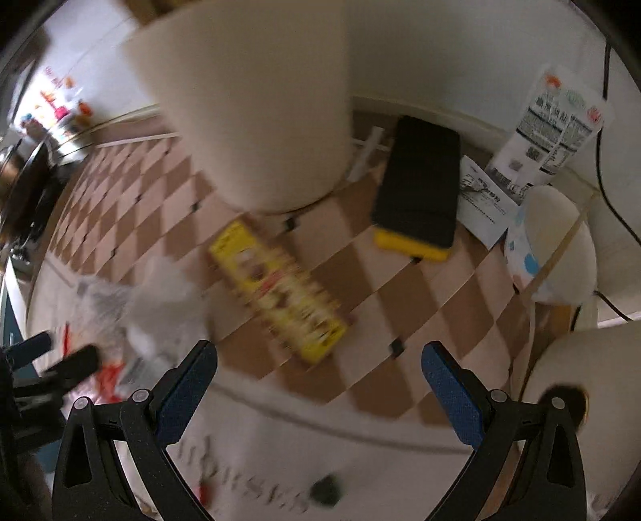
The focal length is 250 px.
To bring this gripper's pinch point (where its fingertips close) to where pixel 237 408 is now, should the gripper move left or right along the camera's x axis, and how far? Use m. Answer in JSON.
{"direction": "left", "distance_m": 0.074}

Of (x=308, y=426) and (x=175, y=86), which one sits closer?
(x=175, y=86)

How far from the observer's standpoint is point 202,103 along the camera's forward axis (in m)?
0.12

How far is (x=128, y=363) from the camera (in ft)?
0.64

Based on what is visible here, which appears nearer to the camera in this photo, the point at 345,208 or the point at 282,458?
the point at 282,458

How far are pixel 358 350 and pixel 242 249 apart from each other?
0.13m

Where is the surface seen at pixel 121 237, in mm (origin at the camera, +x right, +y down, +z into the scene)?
(-280, -43, 262)

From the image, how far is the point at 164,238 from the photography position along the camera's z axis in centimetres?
24.7

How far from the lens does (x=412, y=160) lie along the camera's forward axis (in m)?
0.23

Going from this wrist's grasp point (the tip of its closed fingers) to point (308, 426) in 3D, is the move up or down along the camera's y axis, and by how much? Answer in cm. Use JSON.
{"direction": "down", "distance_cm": 9.6}

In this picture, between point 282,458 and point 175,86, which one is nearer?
point 175,86

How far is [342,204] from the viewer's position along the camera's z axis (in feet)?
0.78

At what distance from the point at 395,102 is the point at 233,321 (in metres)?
0.30

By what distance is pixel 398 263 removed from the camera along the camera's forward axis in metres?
0.21

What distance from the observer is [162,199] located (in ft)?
0.88

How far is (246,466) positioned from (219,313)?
0.15 m

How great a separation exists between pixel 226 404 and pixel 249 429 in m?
0.03

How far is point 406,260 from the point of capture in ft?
0.70

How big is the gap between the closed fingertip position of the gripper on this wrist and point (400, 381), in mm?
100

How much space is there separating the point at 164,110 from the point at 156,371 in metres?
0.23

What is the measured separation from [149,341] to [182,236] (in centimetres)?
12.1

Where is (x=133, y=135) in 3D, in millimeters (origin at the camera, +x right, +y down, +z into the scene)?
(-373, -263, 329)

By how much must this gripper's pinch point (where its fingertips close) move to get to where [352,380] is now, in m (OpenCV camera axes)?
(0.025, 0.056, 0.056)

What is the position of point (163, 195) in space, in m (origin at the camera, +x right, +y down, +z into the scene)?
(-0.209, -0.095, 0.269)

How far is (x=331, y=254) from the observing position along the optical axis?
222 mm
